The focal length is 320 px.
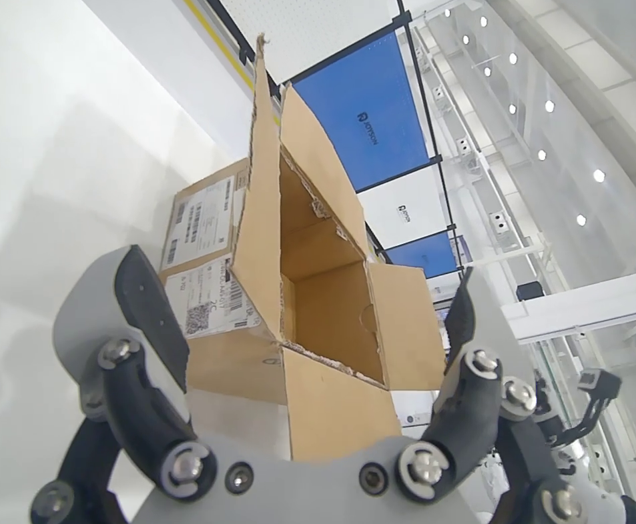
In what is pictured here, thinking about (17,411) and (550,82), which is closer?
(17,411)

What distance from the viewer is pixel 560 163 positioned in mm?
6453

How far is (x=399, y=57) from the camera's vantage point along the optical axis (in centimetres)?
228.6

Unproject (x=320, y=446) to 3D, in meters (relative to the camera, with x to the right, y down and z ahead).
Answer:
(0.002, 0.139, 0.239)

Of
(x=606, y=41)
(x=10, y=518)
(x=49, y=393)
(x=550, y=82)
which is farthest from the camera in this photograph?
(x=550, y=82)

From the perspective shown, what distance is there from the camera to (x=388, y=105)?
263.3 centimetres

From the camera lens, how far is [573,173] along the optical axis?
19.948 feet

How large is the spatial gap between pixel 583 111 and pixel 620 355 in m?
4.799

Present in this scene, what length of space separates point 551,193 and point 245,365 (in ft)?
26.409

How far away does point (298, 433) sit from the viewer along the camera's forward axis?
222mm

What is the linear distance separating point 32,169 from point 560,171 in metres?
8.319

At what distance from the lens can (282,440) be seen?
1.577 feet

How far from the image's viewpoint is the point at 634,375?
6031 mm

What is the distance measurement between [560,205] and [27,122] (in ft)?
26.577

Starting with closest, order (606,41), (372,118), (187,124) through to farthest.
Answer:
1. (187,124)
2. (372,118)
3. (606,41)

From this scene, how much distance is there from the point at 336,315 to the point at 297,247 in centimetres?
14.6

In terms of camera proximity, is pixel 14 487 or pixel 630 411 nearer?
pixel 14 487

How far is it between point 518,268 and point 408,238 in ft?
11.407

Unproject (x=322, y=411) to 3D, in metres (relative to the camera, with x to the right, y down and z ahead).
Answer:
(0.004, 0.123, 0.264)

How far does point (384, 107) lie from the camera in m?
2.652

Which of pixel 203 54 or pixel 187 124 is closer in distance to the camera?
pixel 187 124

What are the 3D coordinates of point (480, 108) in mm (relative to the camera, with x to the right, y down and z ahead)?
(3709, -3527, 7203)

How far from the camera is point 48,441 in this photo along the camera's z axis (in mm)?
219
